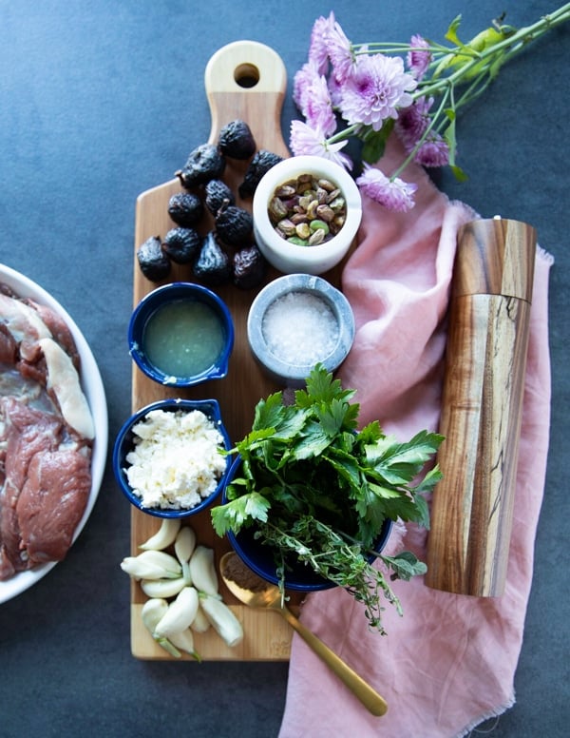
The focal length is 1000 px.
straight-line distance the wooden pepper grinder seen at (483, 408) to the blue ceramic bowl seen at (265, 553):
0.16 metres
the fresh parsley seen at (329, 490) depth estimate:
0.55 metres
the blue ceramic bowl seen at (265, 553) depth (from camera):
0.58 metres
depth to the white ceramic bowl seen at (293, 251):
0.61 metres
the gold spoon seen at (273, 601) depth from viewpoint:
0.63 metres
